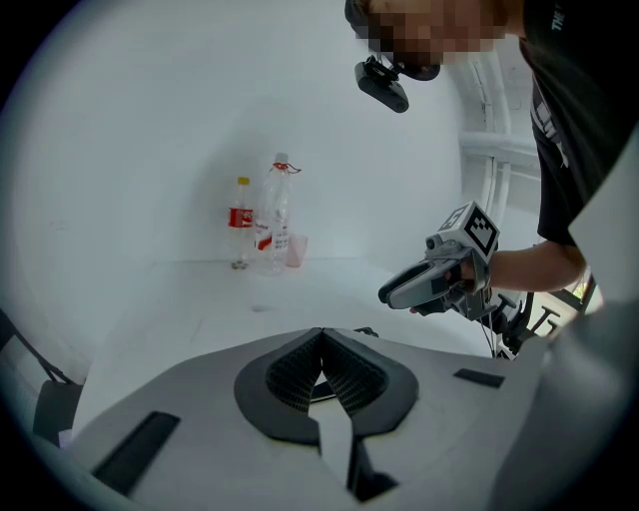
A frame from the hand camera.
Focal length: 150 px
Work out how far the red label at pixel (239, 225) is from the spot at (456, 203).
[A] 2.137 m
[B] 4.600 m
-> [A]
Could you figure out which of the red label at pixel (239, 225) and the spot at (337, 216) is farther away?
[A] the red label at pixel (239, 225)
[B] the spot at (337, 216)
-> [B]
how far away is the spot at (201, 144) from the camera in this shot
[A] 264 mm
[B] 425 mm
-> [A]
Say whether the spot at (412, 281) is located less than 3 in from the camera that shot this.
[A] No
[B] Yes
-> [A]
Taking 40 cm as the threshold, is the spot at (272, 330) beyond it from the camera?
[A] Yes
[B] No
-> [B]
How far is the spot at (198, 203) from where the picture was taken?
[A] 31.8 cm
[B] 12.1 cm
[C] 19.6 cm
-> [A]
